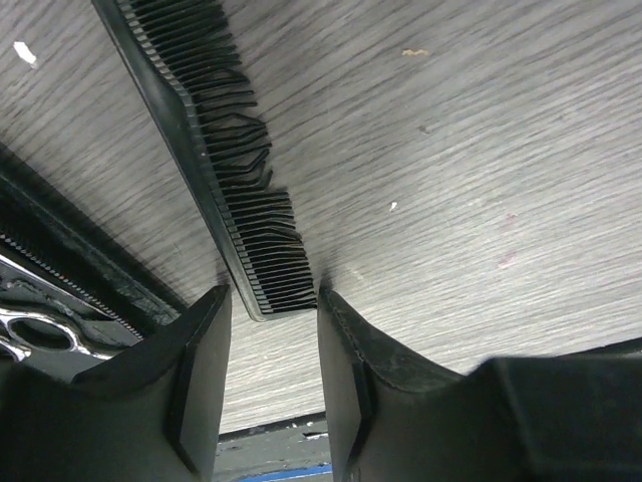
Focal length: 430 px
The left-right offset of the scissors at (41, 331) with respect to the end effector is 8.9 cm to the left.
